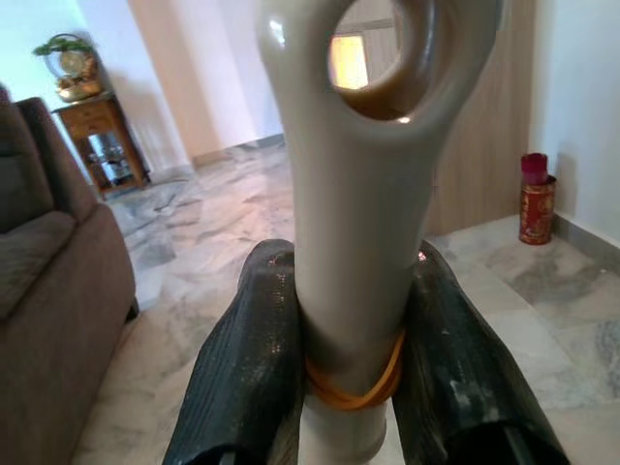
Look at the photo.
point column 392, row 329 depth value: 2.6 inches.
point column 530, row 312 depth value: 44.9 inches.
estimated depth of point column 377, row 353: 2.7 inches.
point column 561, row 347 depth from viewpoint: 40.3 inches.
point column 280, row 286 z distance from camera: 2.7 inches.
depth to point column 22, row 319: 34.3 inches.
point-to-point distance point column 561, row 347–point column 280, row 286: 46.9 inches.
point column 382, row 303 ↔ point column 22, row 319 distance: 41.6 inches.
